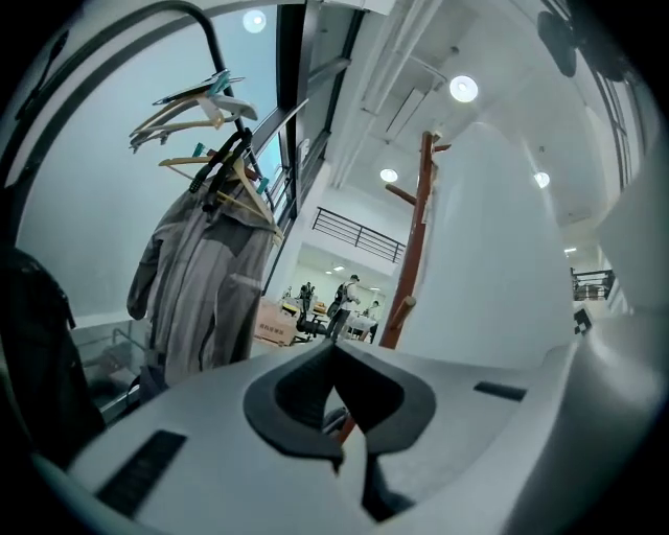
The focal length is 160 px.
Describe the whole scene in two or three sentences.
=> A wide-angle view from a gripper with black jaws shows a bright, white-walled indoor space with round ceiling lights. On the left, clothing and several hangers hang from a dark rack beside large windows, and a reddish-brown wooden post with pegs stands near the centre. In the background, people are near some equipment and a cardboard box, with a railing above them.
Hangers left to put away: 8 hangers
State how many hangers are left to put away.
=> There are 8 hangers left to put away.
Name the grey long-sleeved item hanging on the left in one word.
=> Jacket
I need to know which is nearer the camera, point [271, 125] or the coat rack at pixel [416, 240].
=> the coat rack at pixel [416, 240]
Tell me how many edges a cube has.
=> A cube has 12 edges.
